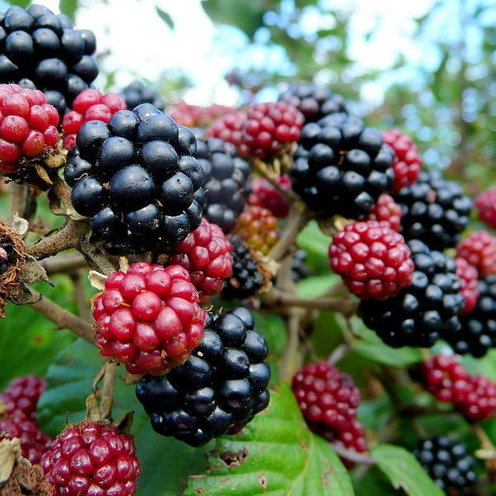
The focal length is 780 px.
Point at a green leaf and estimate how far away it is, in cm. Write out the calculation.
Pixel: (273, 459)
Edge pixels: (188, 479), (334, 454)
Apparent size = √((334 - 188)² + (479 - 454)²) = 148 px
True size ≈ 2.5 cm
Depth = focal length · true size / apparent size = 780 · 2.5 / 148 = 13.2 cm
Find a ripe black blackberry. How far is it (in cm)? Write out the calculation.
Pixel: (137, 179)
Edge pixels: (112, 116), (162, 244)
Apparent size = √((162 - 112)² + (244 - 116)²) = 137 px
True size ≈ 1.9 cm
Depth = focal length · true size / apparent size = 780 · 1.9 / 137 = 10.8 cm
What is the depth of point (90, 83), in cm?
13.4
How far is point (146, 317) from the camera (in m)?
0.101
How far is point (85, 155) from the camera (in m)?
0.107
